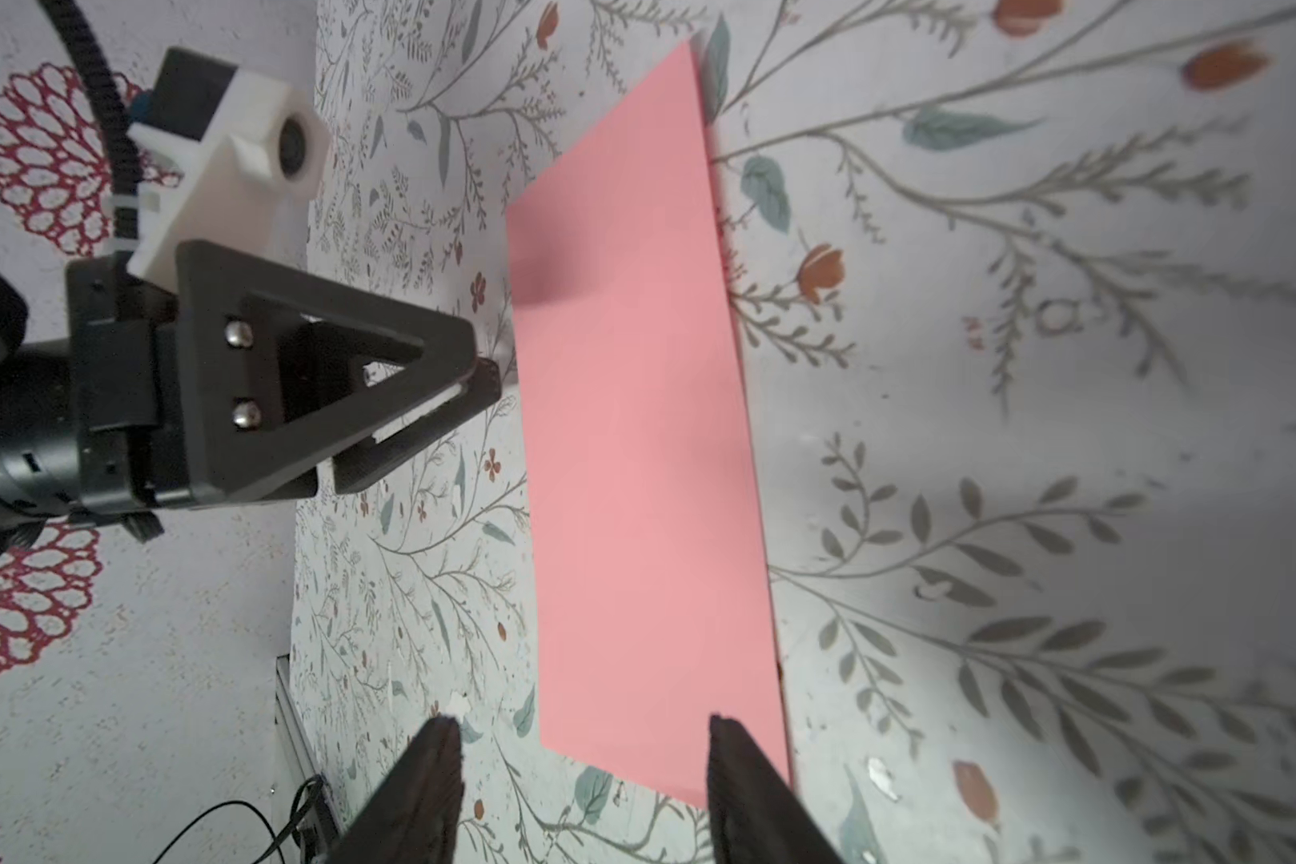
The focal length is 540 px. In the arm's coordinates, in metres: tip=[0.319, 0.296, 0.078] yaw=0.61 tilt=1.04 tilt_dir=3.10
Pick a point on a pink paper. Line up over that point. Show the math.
Pink paper: pixel (639, 457)
Going straight down, the gripper lands at: (782, 675)
Gap right in the image ≈ -0.048 m
Gap up in the image ≈ 0.052 m
Image right, in the arm's axes = (cos(yaw), sin(yaw)) = (cos(0.61), sin(0.61)) = (0.820, 0.573)
Image up, in the arm's axes = (-sin(yaw), cos(yaw)) = (-0.573, 0.820)
Move = gap right × image right + gap up × image up = -0.048 × (0.820, 0.573) + 0.052 × (-0.573, 0.820) = (-0.069, 0.015) m
New position = tip + move = (0.319, 0.296) + (-0.069, 0.015) = (0.250, 0.311) m
Distance to move = √((-0.069)² + 0.015²) = 0.071 m
Lined up to begin with (within 0.02 m)? 0.071 ≥ 0.02, so no
